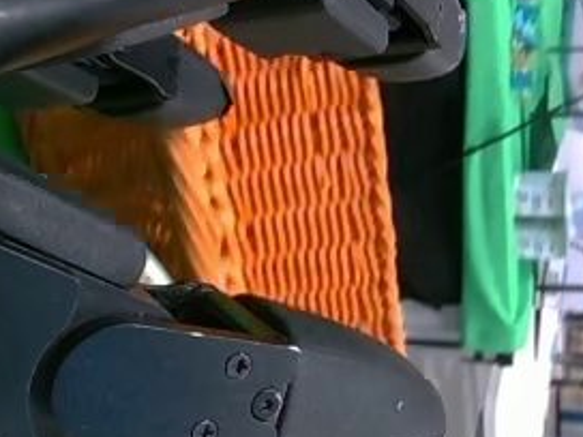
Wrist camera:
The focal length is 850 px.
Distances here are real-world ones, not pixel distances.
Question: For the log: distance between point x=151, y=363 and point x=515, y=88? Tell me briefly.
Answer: Around 87.1 cm.

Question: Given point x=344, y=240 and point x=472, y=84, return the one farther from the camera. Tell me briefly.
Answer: Point x=472, y=84, I'd say.

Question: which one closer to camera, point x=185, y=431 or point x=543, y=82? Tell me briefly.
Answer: Point x=185, y=431 is closest.

